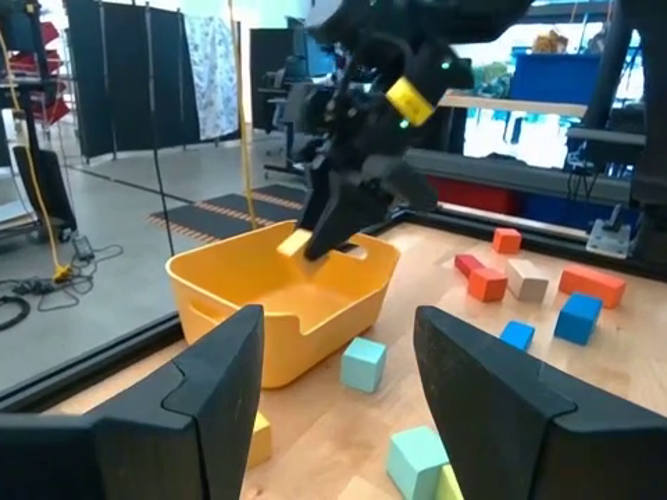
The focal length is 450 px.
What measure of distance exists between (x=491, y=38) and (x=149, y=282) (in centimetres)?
242.4

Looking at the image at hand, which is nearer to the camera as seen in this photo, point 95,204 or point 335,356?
point 335,356

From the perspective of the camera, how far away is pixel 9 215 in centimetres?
283.1

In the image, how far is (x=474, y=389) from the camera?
0.080 meters

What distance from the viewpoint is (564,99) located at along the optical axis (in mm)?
2069

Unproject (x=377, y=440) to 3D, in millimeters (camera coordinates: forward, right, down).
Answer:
(321, 30, 136)

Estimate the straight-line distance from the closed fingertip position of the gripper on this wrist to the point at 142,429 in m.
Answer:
0.071

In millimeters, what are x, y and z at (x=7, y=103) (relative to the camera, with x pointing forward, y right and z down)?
(2450, -1887, -850)

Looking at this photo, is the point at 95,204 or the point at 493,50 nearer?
the point at 493,50

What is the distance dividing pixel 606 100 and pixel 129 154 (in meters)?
5.404

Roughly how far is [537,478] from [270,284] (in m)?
0.449

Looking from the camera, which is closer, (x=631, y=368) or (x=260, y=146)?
(x=631, y=368)

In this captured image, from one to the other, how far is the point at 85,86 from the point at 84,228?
2529 millimetres

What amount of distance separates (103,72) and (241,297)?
18.140 feet

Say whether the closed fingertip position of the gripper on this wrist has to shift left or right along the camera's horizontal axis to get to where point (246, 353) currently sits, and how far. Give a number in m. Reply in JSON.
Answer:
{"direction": "left", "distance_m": 0.017}

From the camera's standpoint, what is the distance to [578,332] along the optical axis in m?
0.466

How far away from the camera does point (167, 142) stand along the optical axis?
5583mm

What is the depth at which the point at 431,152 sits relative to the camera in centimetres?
247.4

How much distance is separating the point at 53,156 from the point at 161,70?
3.001m

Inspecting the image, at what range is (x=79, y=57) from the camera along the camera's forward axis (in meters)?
4.727

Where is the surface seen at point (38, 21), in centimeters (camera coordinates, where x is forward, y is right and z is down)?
(236.1, -163.7, -126.9)

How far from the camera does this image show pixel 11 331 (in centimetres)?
191.1

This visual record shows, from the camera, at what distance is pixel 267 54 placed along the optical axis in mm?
4840

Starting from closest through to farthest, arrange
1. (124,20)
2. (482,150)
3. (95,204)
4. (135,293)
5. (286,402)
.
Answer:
(286,402) → (135,293) → (482,150) → (95,204) → (124,20)

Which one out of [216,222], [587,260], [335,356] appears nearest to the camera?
[335,356]

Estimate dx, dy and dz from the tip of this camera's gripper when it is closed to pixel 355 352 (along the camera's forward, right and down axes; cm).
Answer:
(25.8, 1.6, 6.3)

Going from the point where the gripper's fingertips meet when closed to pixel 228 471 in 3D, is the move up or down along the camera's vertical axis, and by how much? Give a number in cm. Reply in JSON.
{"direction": "down", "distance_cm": 1.7}
